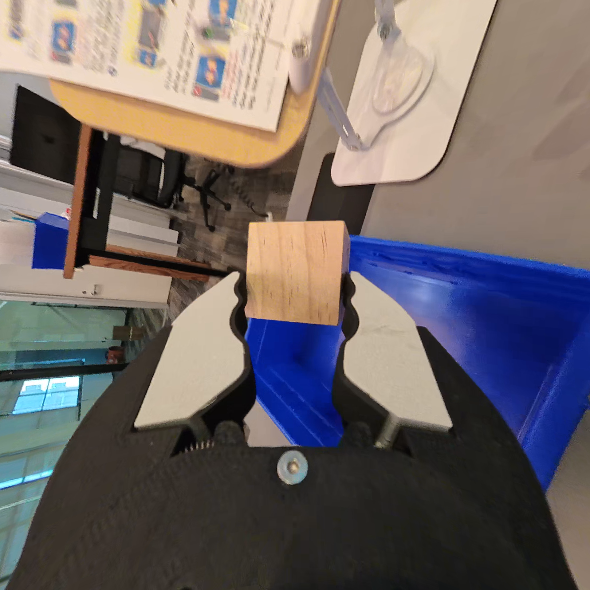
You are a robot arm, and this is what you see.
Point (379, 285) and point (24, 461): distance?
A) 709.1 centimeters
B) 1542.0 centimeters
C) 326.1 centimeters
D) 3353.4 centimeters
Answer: A
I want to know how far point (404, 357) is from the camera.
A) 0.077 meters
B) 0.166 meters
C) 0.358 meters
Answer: A
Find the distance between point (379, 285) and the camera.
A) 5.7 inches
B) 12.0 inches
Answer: B
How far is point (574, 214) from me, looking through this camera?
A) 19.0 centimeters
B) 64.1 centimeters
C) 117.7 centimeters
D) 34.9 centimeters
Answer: A
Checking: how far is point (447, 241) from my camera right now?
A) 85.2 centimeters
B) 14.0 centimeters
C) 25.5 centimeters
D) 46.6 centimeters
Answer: C
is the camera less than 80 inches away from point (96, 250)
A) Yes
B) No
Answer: A
